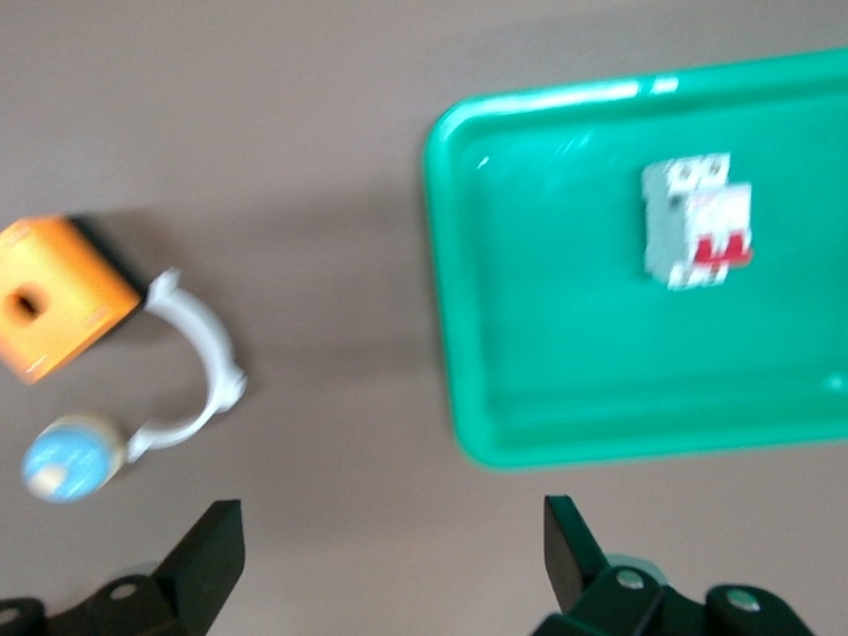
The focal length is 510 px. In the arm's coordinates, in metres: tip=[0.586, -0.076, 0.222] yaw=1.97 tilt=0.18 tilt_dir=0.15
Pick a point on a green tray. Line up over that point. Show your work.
Green tray: at (581, 361)
Where the gripper would land: (422, 312)
Gap right in the picture ≈ 0.121 m
Gap up in the picture ≈ -0.038 m
Picture right, in the arm's axes = (cos(yaw), sin(yaw)) = (cos(1.97), sin(1.97)) = (-0.389, 0.921)
Picture up, in the arm's axes = (-sin(yaw), cos(yaw)) = (-0.921, -0.389)
Move = gap right × picture right + gap up × picture up = 0.121 × (-0.389, 0.921) + (-0.038) × (-0.921, -0.389) = (-0.012, 0.126) m
Goal = tip + move = (0.586, -0.076) + (-0.012, 0.126) = (0.574, 0.050) m
Length of the move = √((-0.012)² + 0.126²) = 0.127 m
Lined up before the move (within 0.02 m)? 0.127 ≥ 0.02, so no
